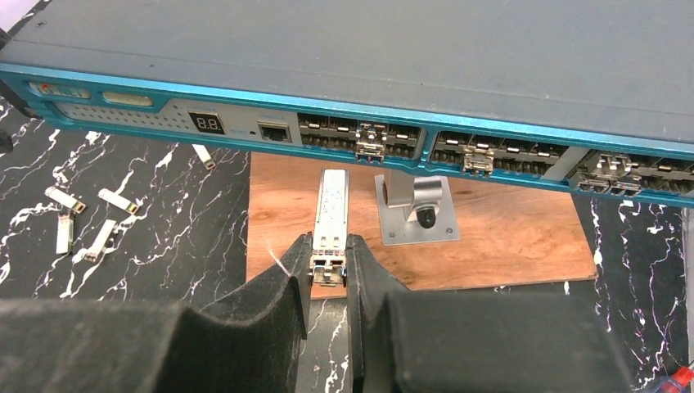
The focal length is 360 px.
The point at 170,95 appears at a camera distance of 6 in.
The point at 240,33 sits 7 in from the camera.
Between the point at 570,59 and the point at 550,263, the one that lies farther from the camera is the point at 550,263.
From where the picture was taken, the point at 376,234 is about 18 in away.
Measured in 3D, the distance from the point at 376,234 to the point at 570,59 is 12 in.
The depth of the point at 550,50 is 7 in.
